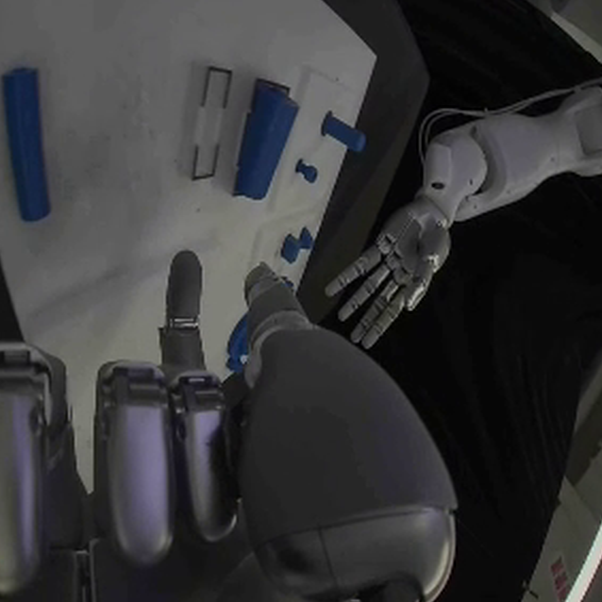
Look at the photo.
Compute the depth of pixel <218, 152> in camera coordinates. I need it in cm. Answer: The depth is 17.0 centimetres.
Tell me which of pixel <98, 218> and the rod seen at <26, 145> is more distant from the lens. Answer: Farther: pixel <98, 218>
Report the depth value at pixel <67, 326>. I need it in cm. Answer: Maybe 11.9 centimetres.
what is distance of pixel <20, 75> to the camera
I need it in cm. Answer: Looks like 5.6 centimetres.
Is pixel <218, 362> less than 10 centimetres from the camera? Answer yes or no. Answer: no
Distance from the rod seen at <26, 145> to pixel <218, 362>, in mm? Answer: Best guess: 300 millimetres.
